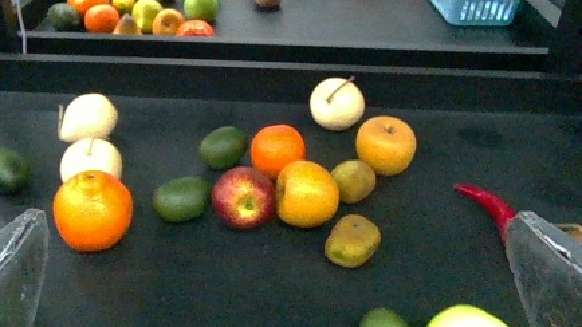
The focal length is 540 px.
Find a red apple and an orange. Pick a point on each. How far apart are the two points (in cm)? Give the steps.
Red apple: at (243, 192), depth: about 66.2 cm
Orange: at (93, 204), depth: about 62.2 cm
Difference in the image plane: about 17.6 cm
Depth difference = 66.2 - 62.2 = 4.0 cm
Distance = sqrt(difference in the image plane^2 + depth difference^2) = sqrt(17.6^2 + 4.0^2) = 18.0 cm
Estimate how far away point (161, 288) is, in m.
0.609
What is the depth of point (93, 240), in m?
0.622
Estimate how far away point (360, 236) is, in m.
0.626
